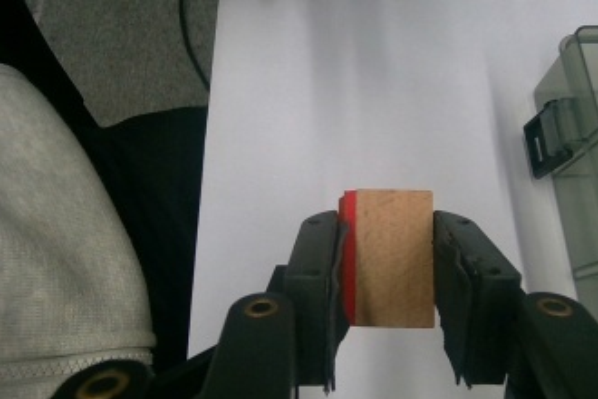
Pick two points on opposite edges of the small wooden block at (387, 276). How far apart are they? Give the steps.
True size ≈ 2.9 cm
Edge pixels: (386, 190), (388, 325)
Apparent size = √((388 − 386)² + (325 − 190)²) = 135 px
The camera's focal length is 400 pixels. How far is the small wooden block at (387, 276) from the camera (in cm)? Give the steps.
Distance from the camera = focal length × true size ÷ apparent size = 400 × 2.9 ÷ 135 = 8.6 cm
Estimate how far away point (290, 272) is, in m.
0.070
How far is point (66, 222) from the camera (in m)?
0.209
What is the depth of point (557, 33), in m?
0.213
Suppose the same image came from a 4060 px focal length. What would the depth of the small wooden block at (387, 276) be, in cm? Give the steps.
Distance from the camera = focal length × true size ÷ apparent size = 4060 × 2.9 ÷ 135 = 87.2 cm
